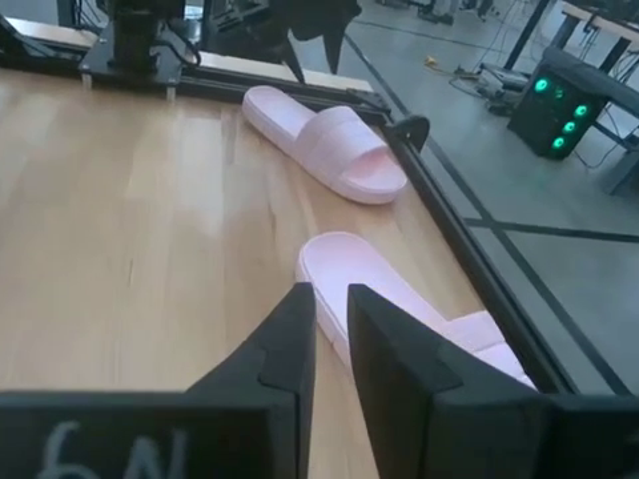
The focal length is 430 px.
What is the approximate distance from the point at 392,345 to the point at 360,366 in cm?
2.0

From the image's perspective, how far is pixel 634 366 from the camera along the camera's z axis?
6.003 feet

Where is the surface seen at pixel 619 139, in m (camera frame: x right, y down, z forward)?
(2.187, -0.735, 3.358)

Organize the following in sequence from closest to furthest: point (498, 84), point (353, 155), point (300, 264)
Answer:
point (300, 264) → point (353, 155) → point (498, 84)

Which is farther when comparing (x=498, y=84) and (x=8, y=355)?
(x=498, y=84)

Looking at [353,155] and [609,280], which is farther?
[609,280]

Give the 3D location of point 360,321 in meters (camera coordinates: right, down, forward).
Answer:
(0.008, 0.017, 0.091)

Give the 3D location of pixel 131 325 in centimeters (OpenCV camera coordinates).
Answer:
(-13.4, 6.1, 29.7)

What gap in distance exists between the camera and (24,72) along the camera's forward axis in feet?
1.727

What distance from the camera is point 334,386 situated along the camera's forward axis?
307 millimetres

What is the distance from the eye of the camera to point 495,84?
391.8cm

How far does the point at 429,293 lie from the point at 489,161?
9.507 feet

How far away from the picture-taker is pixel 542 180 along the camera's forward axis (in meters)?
3.038

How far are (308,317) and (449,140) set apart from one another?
3297 mm

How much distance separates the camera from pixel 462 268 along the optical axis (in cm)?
45.7

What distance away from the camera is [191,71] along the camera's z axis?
0.611 meters

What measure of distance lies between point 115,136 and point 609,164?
12.521 feet

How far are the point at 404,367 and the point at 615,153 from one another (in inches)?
161.04

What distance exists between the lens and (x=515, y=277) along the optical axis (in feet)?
6.855

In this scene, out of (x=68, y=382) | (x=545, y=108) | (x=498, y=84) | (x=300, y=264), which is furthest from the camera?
(x=498, y=84)

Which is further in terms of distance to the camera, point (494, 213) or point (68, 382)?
point (494, 213)

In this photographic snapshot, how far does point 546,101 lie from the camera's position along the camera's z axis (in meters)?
3.384

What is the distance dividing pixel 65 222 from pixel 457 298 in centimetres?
35.7
